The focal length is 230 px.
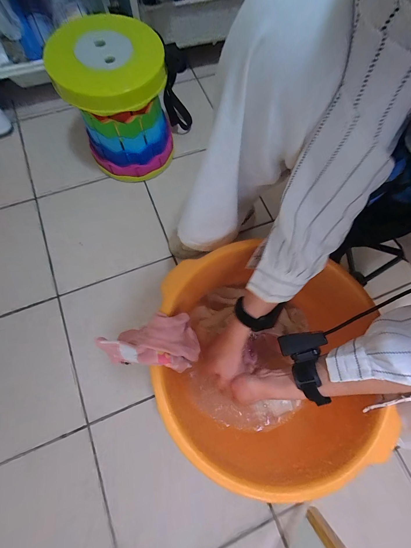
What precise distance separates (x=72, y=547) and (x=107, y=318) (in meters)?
0.435

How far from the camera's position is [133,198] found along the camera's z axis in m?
0.680

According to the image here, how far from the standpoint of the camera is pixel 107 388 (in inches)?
20.65

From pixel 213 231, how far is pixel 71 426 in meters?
0.564

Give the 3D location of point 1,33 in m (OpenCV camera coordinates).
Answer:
(-0.525, -0.618, 0.599)

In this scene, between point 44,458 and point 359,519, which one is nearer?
point 44,458

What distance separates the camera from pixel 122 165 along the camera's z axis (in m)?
0.648

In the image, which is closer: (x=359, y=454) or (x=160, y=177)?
(x=359, y=454)

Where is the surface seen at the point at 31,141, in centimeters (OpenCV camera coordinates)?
(-59.5, -45.2, 79.7)

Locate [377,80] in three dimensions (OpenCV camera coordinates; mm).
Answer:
(128, -144, 174)

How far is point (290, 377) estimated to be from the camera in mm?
354

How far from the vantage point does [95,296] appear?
587mm

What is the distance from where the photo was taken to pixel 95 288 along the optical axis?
1.940 ft

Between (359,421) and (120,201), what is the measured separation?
717 millimetres

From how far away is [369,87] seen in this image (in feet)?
0.582

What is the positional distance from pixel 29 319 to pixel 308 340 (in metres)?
0.640

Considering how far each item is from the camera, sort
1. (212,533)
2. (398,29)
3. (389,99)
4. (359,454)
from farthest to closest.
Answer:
1. (212,533)
2. (359,454)
3. (389,99)
4. (398,29)

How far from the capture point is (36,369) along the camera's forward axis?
0.585 m

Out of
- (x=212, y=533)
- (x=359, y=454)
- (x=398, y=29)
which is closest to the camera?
(x=398, y=29)

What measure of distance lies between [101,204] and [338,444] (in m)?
0.733

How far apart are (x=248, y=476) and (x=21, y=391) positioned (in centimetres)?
57.0

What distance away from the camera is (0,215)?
2.179ft

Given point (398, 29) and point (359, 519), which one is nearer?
point (398, 29)
